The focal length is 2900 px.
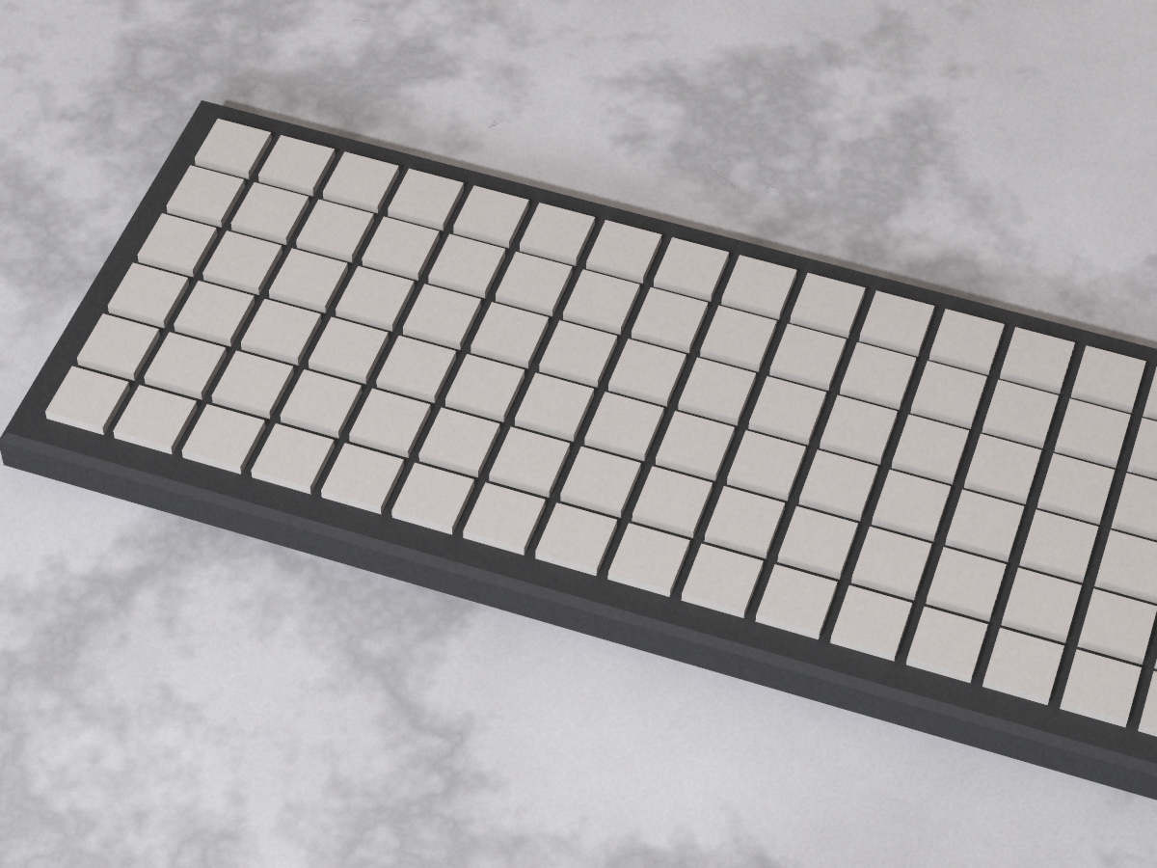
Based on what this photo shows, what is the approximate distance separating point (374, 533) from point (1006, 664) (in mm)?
159

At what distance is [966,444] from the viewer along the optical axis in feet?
2.44

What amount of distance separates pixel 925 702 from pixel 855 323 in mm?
119

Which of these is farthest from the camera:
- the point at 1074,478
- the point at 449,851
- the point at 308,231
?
the point at 308,231

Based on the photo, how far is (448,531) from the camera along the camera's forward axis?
72.2cm

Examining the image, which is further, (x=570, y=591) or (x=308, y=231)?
(x=308, y=231)

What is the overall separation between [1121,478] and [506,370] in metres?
0.16

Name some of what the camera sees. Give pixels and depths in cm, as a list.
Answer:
- keyboard [630,436]: 73.9 cm

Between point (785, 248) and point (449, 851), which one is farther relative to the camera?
point (785, 248)

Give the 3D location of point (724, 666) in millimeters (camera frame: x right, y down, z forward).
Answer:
(36, 57, 709)

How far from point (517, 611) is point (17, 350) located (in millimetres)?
160

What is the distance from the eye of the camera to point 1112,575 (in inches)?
28.10

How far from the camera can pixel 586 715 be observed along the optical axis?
0.71m

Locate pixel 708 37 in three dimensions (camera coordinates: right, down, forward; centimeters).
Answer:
(3.8, -11.7, 85.4)

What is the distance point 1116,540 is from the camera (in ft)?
2.36

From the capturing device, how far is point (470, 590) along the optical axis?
2.367ft

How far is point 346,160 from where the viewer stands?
79.7cm

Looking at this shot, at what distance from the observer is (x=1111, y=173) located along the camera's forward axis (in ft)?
2.70
